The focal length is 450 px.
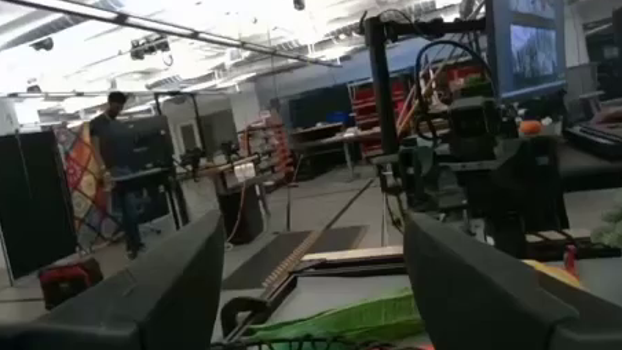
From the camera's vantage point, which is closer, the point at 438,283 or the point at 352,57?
the point at 438,283

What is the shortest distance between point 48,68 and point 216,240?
513.6 centimetres

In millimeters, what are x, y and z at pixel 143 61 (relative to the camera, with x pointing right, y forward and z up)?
(-1757, 4495, 1191)

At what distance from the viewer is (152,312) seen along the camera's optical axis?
0.060 m

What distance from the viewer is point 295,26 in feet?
14.879

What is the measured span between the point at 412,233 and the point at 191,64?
471.1 cm

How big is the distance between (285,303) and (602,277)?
1.099 ft

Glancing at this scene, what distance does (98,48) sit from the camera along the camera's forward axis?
441.8cm

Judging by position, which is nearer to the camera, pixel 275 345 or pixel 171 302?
pixel 171 302

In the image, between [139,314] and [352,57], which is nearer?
[139,314]

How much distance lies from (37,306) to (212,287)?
3330 mm

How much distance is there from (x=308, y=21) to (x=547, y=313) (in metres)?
4.758

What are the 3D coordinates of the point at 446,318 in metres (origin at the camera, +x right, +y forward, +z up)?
(0.026, 0.089, -0.028)

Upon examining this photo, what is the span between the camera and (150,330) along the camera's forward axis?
0.059 metres

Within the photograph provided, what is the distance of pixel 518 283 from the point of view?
2.88 inches

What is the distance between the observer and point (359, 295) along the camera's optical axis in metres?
0.534

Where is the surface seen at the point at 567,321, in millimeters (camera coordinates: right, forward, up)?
(33, 62, -19)

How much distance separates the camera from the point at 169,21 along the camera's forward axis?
436.9 centimetres

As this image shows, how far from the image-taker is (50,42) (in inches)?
168.51

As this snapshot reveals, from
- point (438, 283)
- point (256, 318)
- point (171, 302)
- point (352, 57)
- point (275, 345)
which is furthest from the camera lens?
point (352, 57)

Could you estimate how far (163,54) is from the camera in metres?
4.492

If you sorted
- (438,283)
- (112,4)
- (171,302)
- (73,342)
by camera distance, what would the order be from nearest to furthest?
(73,342) → (171,302) → (438,283) → (112,4)
